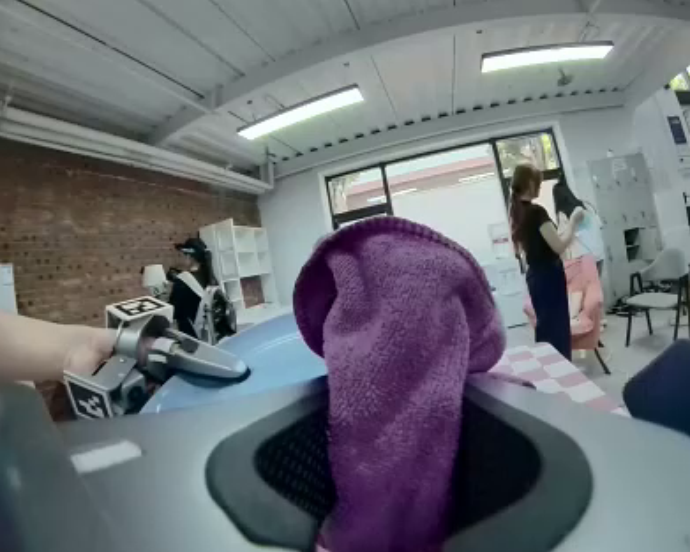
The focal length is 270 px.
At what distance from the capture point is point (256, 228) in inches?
159.18

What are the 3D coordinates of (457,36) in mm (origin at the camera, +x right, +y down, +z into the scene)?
(892, -2098, 1635)

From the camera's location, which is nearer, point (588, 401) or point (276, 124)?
point (588, 401)

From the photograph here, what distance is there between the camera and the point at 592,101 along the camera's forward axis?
2.301 meters

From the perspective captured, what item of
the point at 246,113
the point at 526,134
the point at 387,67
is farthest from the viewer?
the point at 526,134

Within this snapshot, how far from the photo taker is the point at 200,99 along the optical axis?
2.200 metres

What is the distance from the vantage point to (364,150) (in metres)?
3.663

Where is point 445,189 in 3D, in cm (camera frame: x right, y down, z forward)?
(148.7, -130.1, 365.7)

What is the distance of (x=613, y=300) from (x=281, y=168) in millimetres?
5194

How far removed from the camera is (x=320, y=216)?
4.151m

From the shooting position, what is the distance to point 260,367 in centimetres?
29.8

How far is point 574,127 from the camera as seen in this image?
2536 millimetres

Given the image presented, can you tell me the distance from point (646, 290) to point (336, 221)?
13.416ft

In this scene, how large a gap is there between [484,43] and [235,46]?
220.7 cm

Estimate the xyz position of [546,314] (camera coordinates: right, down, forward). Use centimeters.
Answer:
(126.0, 28.3, 139.6)

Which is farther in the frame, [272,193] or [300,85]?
[272,193]

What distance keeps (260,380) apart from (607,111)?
498.8 centimetres

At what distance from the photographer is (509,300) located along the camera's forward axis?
2.922 meters

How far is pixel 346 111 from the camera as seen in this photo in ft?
9.479

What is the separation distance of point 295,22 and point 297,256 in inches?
127.32

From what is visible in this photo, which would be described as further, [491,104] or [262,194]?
[262,194]

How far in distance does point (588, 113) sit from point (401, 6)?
10.852 ft

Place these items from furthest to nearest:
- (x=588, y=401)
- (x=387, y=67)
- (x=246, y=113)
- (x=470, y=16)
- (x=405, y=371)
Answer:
(x=246, y=113)
(x=387, y=67)
(x=470, y=16)
(x=588, y=401)
(x=405, y=371)
